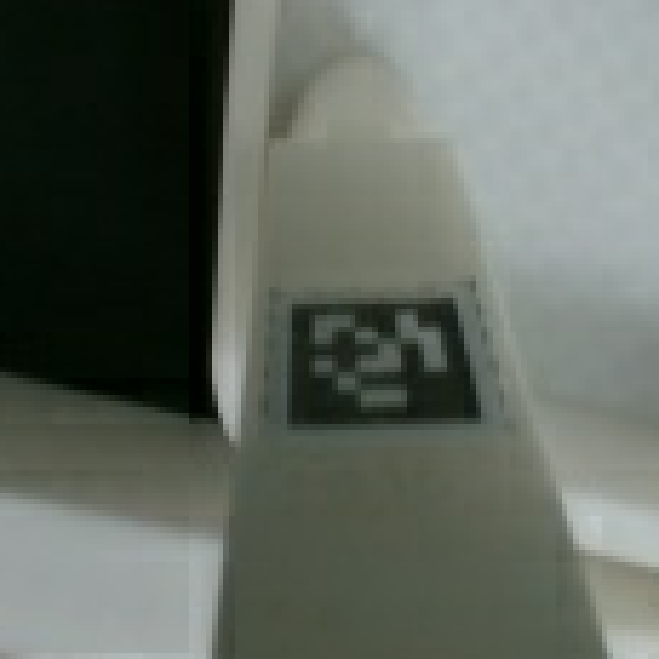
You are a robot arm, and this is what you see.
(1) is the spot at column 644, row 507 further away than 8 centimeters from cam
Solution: Yes
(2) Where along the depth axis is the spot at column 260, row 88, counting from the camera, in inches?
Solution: 6.7 inches
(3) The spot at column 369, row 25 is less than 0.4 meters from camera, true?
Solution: Yes
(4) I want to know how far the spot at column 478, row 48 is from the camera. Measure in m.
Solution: 0.182 meters
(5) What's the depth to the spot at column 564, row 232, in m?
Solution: 0.188 meters
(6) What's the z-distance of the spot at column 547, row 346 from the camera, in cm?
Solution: 19.3 centimeters
